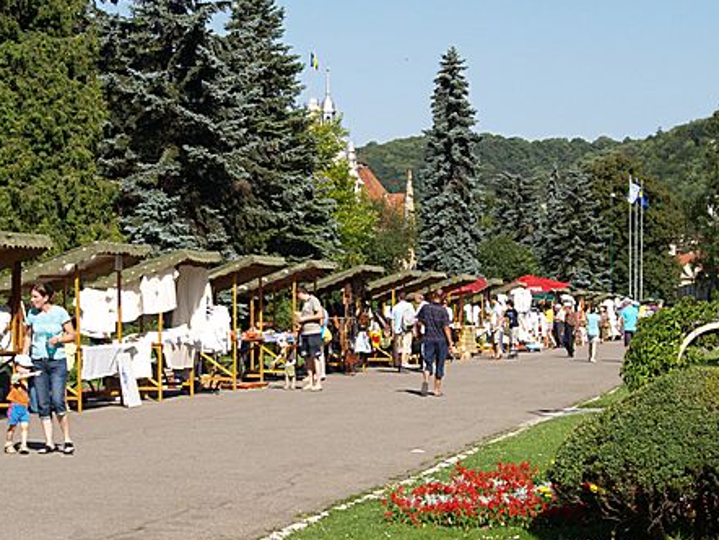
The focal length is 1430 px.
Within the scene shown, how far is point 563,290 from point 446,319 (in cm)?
4281

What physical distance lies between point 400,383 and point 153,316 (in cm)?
561

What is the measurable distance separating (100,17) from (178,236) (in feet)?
23.6

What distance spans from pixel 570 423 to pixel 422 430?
6.63 feet

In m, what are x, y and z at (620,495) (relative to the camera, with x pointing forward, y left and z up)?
(9.18, -1.67, -1.44)

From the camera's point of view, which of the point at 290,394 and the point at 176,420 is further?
the point at 290,394

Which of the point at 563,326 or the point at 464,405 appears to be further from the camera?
the point at 563,326

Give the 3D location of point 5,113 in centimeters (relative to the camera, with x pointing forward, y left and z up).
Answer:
(4067, 1016, 451)

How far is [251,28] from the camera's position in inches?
1929

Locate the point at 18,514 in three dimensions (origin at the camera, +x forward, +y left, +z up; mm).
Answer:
(11536, 2772, -1992)

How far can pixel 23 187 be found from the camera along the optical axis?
133 ft

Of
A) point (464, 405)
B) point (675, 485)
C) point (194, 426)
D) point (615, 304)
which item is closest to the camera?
point (675, 485)

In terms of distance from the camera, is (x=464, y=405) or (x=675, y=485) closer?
(x=675, y=485)

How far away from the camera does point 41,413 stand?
1630 cm

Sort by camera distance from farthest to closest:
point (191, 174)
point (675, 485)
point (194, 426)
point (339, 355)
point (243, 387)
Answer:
point (191, 174), point (339, 355), point (243, 387), point (194, 426), point (675, 485)

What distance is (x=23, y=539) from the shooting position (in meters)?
10.4

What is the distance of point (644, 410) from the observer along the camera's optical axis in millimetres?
9548

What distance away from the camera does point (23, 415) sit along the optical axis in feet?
52.6

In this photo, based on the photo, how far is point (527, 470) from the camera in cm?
1270

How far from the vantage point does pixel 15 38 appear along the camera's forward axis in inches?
1652

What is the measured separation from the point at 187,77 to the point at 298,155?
886cm

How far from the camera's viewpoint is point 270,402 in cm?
2501

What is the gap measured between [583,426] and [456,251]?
231 ft
